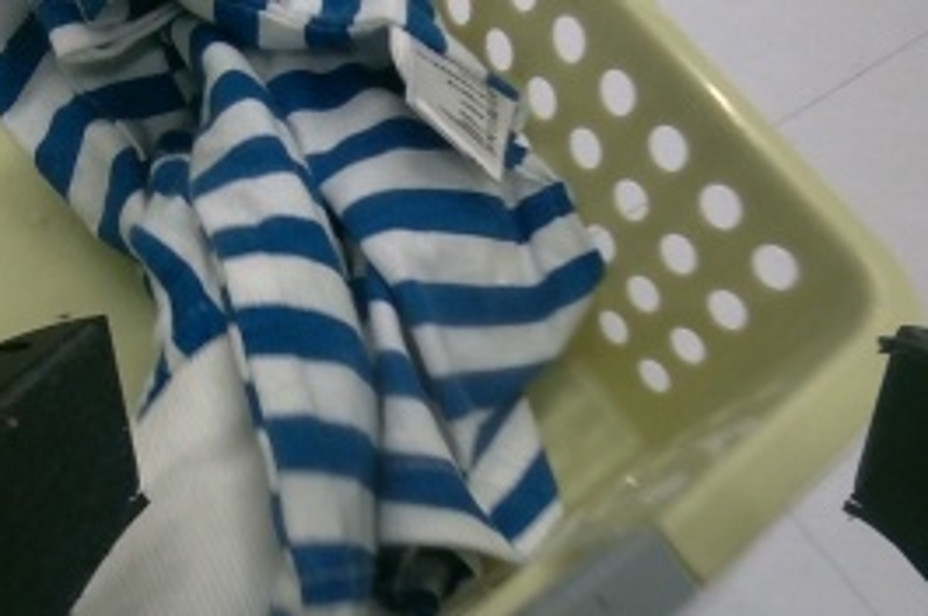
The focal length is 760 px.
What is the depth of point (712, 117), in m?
0.133
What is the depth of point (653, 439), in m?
0.184
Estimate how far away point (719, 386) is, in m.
0.161
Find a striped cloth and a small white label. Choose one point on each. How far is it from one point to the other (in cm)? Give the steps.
Striped cloth: at (386, 271), depth ≈ 14.0 cm
Small white label: at (464, 106), depth ≈ 14.6 cm
Difference in the image plane ≈ 3.6 cm
Depth difference = 14.6 - 14.0 = 0.6 cm
Distance = √(difference in the image plane² + depth difference²) = √(3.6² + 0.6²) = 3.6 cm
